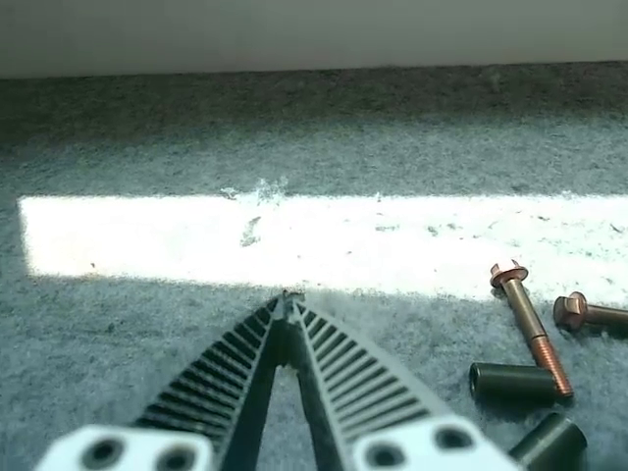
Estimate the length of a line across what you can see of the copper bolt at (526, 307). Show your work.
Real size: about 6.4 cm
Edge pixels: (501, 264), (567, 378)
Size in the image = sqrt((567 - 501)^2 + (378 - 264)^2) = 132 px
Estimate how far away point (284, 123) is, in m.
0.375
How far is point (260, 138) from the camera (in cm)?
36.2
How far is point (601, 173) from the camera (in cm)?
31.0
